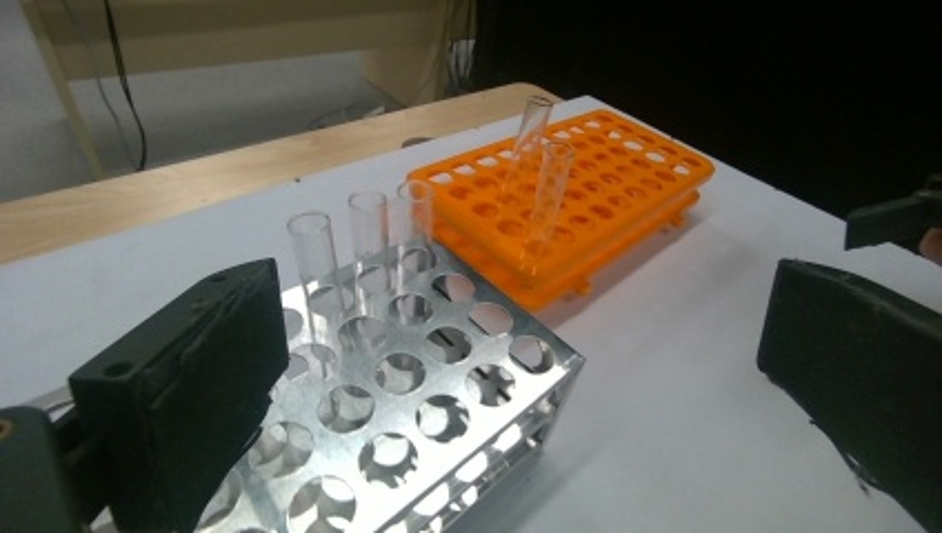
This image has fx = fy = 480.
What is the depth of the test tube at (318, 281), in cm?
18.0
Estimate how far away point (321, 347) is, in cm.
18.0
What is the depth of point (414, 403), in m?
0.17
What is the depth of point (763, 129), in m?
1.00
